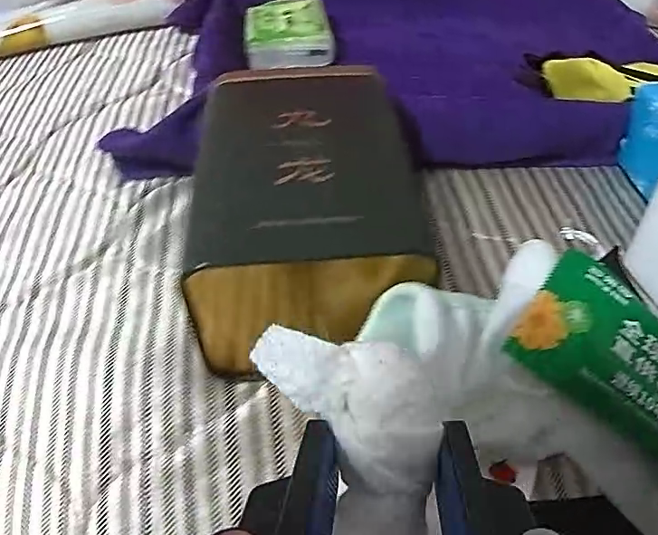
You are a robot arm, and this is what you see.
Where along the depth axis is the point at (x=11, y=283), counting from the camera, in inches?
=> I'd say 9.3 in.
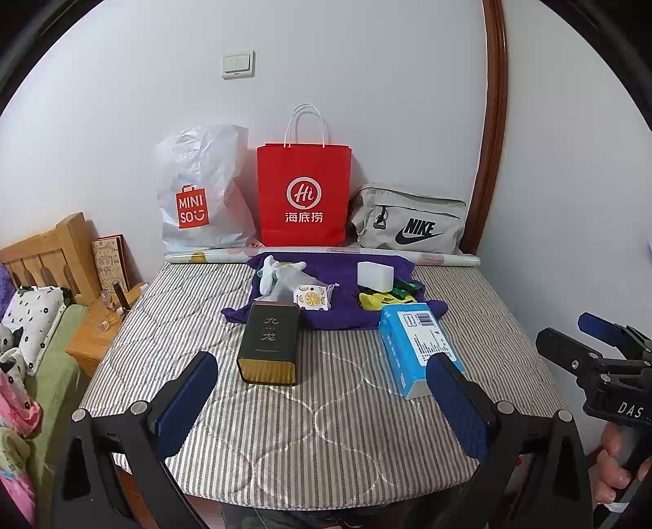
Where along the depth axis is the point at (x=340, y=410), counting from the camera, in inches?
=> I'd say 12.3 in.
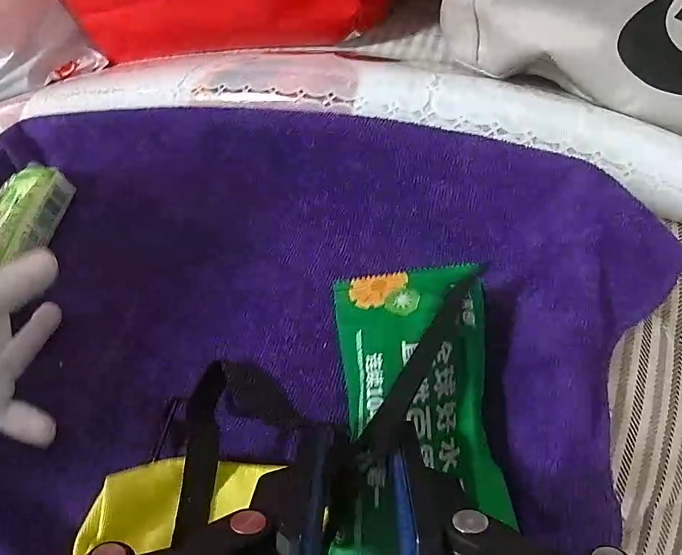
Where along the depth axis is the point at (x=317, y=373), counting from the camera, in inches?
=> I'd say 6.1 in.
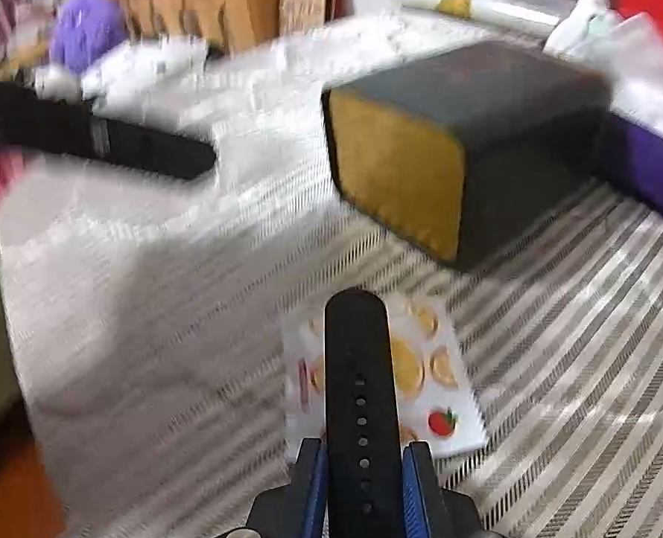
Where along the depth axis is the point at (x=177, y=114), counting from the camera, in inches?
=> I'd say 13.8 in.
